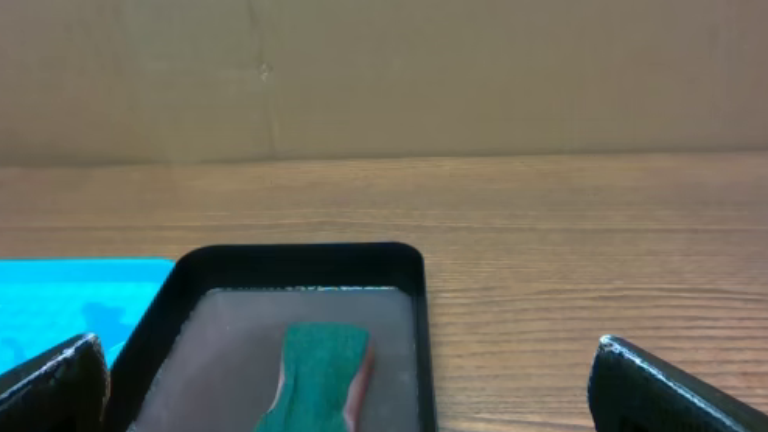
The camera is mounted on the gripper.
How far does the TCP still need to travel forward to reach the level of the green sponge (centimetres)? 11.3 cm
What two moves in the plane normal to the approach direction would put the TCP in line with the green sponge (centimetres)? 2.1 cm to the left, 15.7 cm down
